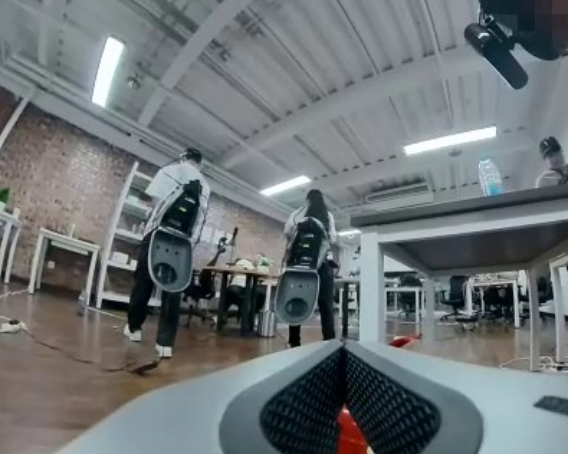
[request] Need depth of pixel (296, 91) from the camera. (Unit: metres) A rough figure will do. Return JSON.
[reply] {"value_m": 2.5}
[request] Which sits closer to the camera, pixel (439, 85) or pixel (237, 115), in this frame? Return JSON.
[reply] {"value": "pixel (439, 85)"}
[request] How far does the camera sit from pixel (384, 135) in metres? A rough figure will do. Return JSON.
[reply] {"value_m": 3.0}
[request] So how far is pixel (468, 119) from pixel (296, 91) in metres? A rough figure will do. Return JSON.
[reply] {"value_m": 2.4}
